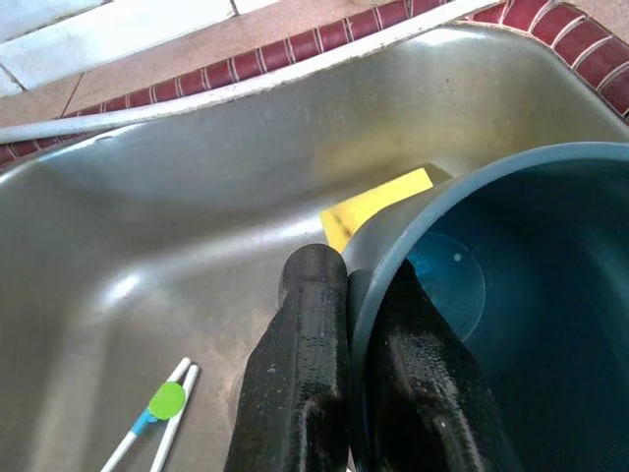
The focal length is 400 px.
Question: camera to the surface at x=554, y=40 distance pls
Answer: 0.185 metres

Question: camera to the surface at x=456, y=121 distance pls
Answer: 0.266 metres

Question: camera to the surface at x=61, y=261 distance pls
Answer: 0.317 metres

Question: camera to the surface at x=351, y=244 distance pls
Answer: 0.094 metres

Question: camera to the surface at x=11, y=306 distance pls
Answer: 0.293 metres

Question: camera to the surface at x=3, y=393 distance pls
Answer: 0.278 metres

